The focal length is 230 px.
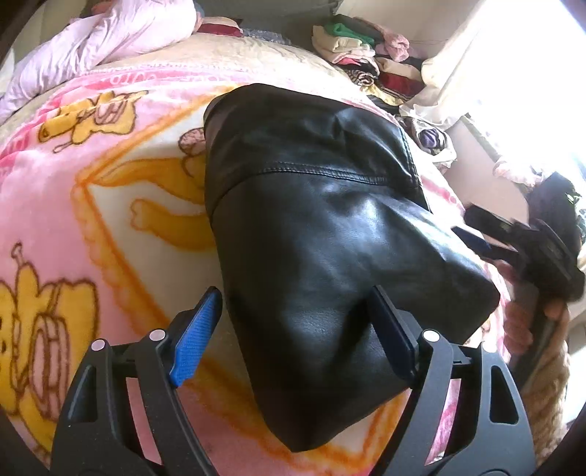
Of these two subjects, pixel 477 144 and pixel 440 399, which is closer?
pixel 440 399

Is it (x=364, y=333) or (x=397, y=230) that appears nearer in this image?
(x=364, y=333)

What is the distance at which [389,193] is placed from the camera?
0.177 meters

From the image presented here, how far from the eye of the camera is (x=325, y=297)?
0.107m

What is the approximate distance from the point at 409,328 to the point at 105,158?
32.6 centimetres

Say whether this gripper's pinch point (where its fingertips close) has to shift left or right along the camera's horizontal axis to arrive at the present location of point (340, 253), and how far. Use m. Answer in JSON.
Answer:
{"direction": "right", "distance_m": 0.026}

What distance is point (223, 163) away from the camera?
154mm

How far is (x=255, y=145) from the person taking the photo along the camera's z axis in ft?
0.504

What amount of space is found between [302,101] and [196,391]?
9.85 inches

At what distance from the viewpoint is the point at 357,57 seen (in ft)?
3.771

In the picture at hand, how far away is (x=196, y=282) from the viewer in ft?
0.538

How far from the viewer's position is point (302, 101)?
0.605ft

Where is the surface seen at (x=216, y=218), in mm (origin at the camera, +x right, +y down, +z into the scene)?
(-50, -10, 143)

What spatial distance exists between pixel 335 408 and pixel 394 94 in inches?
73.94

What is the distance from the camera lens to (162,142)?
23.9 cm

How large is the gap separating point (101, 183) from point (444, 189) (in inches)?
25.02

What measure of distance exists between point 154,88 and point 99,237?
1.099 feet

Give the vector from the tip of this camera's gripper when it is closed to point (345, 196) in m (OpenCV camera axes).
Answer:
(0.035, -0.059, 0.016)

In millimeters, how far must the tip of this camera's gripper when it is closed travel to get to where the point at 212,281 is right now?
75

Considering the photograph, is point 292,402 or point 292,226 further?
point 292,226

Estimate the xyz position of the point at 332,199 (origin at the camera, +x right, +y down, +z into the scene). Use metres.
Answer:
(0.026, -0.022, 0.142)

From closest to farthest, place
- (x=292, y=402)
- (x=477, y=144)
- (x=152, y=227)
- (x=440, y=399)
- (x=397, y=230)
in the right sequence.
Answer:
(x=440, y=399) → (x=292, y=402) → (x=397, y=230) → (x=152, y=227) → (x=477, y=144)

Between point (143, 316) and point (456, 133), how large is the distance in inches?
82.04

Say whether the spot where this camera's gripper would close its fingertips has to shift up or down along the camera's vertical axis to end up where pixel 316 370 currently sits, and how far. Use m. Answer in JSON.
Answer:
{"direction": "down", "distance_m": 0.028}

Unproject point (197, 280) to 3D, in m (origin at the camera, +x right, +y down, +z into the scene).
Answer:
(-0.075, 0.037, 0.165)

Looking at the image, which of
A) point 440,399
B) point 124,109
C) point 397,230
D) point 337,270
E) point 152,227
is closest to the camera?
point 440,399

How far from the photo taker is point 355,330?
10.3 centimetres
